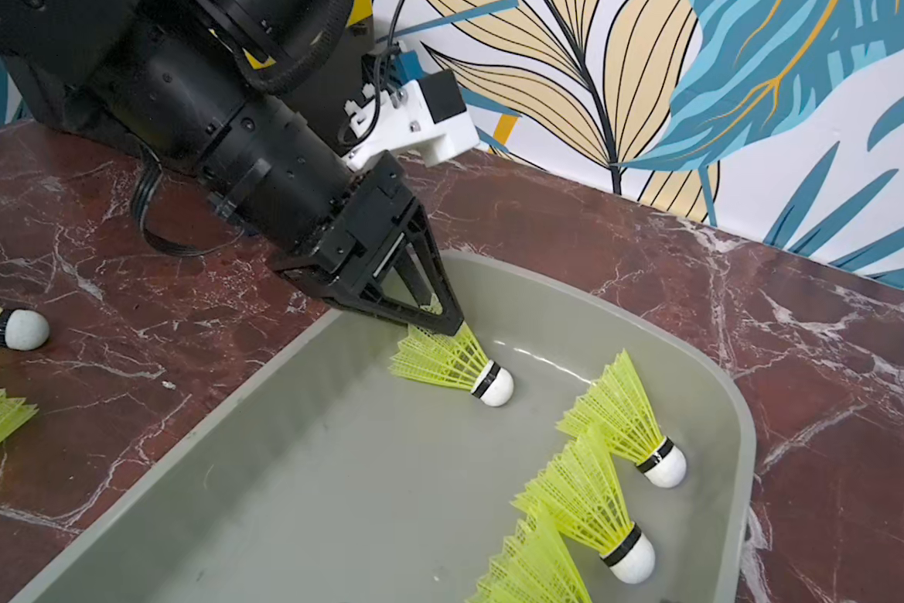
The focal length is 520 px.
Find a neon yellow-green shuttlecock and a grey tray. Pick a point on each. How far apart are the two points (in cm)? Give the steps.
Neon yellow-green shuttlecock: at (613, 409), depth ≈ 31.3 cm
Grey tray: at (335, 492), depth ≈ 31.1 cm
Gap in the image plane ≈ 17.3 cm
Depth gap = 31.3 - 31.1 = 0.2 cm
Distance = sqrt(gap in the image plane^2 + depth gap^2) = sqrt(17.3^2 + 0.2^2) = 17.3 cm
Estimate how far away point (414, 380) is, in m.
0.365
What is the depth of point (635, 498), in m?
0.321
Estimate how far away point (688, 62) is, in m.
0.501
